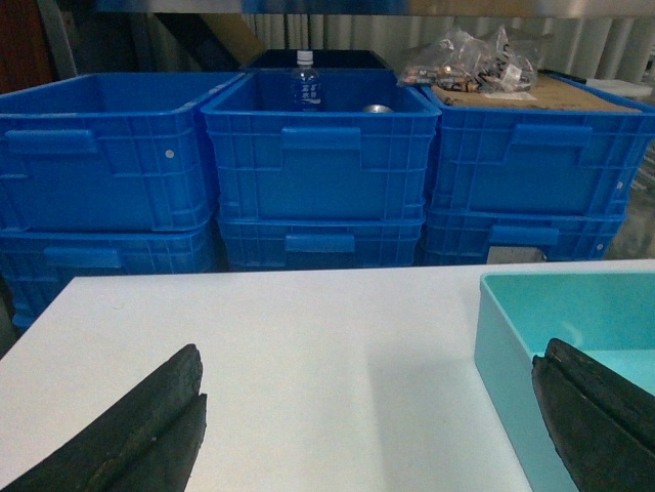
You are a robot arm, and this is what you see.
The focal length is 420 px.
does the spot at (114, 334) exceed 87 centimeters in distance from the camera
no
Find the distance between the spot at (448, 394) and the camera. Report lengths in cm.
around 39.8 centimeters
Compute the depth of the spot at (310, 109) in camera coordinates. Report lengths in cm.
around 82.7 centimeters
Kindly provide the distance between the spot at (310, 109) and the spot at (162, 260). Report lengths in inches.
around 17.1 inches
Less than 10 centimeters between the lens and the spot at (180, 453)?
yes
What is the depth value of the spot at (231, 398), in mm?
around 395 millimeters
